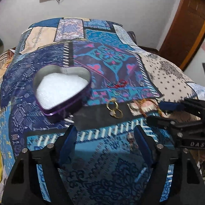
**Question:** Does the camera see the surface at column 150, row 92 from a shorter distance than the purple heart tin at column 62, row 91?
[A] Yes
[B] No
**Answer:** [B]

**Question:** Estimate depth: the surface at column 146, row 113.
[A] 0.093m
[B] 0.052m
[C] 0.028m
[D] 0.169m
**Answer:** [D]

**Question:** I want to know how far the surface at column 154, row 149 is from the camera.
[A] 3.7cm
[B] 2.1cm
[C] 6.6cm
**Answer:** [C]

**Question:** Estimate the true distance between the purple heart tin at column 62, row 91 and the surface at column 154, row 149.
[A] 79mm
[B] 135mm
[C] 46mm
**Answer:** [B]

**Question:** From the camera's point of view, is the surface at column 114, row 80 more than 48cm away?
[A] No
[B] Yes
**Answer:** [A]

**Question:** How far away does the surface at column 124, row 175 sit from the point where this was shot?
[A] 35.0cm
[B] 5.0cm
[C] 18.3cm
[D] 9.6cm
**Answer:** [D]

